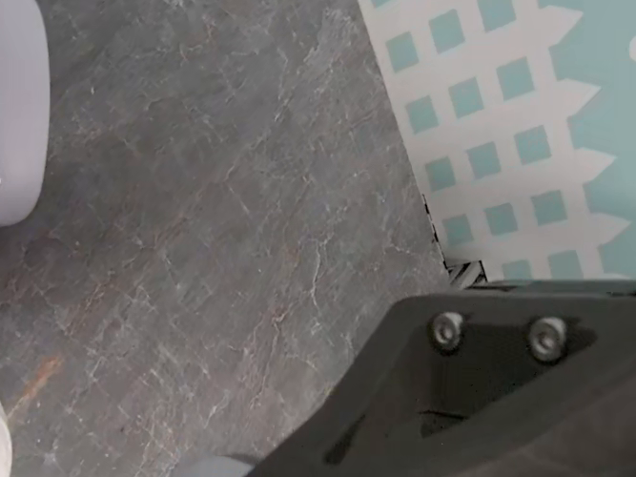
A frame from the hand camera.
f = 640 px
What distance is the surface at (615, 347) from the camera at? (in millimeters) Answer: 93 millimeters
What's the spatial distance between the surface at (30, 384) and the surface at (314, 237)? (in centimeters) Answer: 23.4 centimeters
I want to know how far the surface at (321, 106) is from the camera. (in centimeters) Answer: 50.7 centimeters
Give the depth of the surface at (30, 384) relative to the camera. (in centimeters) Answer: 27.2 centimeters
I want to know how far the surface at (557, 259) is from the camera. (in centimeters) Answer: 65.2 centimeters
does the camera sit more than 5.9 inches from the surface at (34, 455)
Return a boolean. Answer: True
